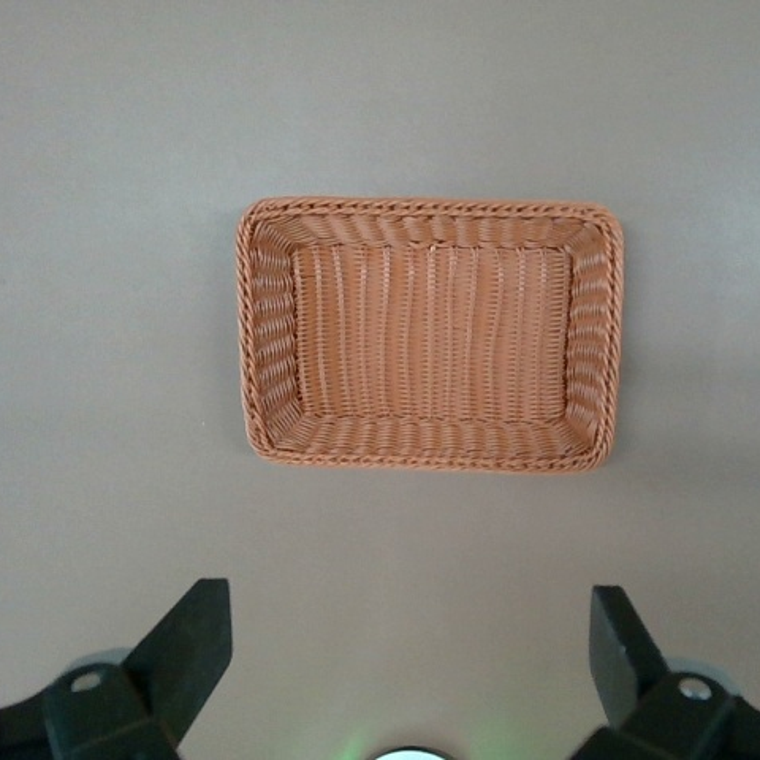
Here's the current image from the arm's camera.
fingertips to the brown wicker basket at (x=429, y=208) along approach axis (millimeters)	395
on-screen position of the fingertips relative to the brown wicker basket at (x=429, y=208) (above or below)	below
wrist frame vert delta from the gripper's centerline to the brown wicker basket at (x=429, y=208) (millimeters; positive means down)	-186
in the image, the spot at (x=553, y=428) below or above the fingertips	above
